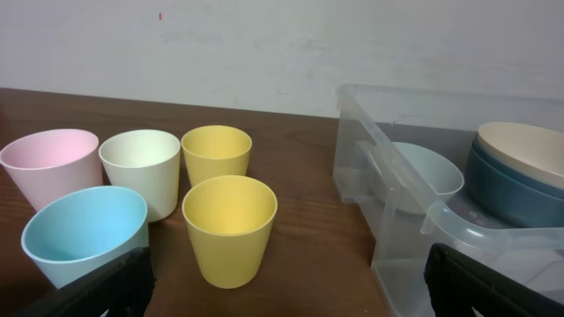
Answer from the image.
If the column index for the pale white cup located at x=139, y=153 were accidentally copied from the yellow cup located at x=230, y=203, would it be too large or too small, with columns numbered left to right?
A) too large
B) too small
A
To bring the yellow cup located at x=230, y=203 and the gripper together by moving only the yellow cup located at x=230, y=203, which way should it go in the camera view: right or left?
A) left
B) right
B
